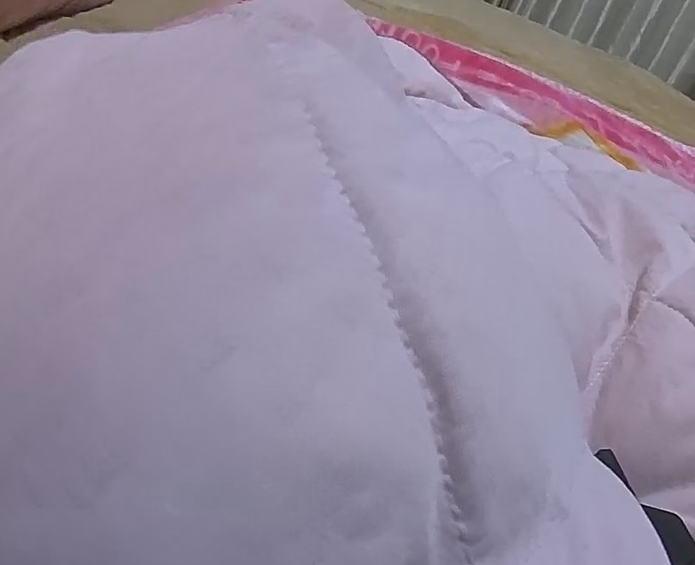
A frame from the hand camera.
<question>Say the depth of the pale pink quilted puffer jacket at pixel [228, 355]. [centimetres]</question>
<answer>6.0 centimetres</answer>
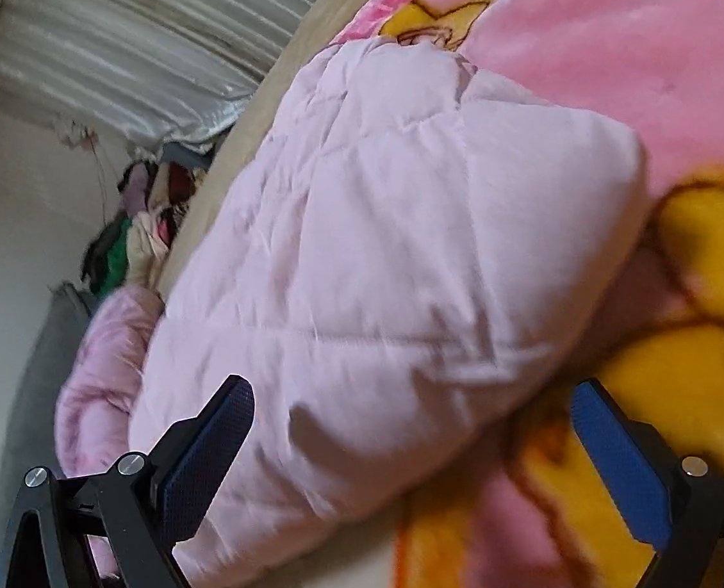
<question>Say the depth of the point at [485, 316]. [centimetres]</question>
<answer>9.7 centimetres</answer>
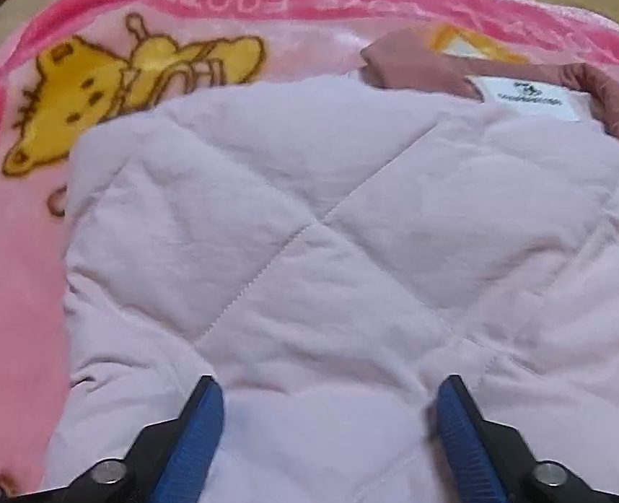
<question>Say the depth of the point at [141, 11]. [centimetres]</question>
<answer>34.8 centimetres</answer>
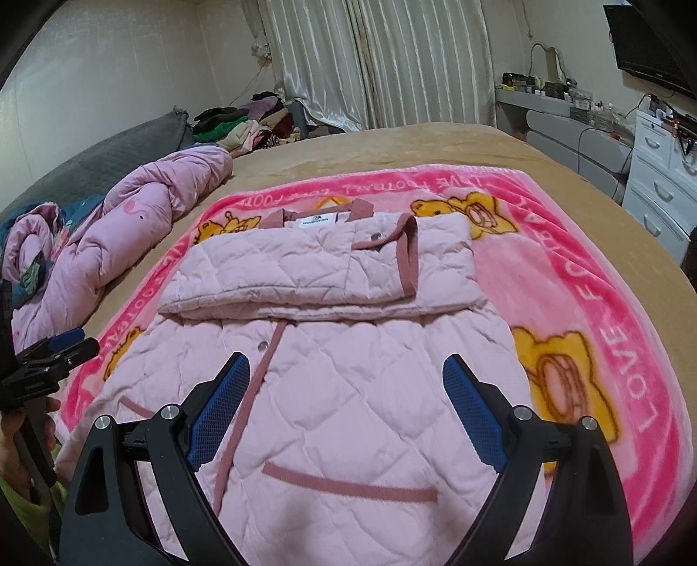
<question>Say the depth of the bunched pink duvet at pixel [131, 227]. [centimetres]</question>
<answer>65.5 centimetres</answer>
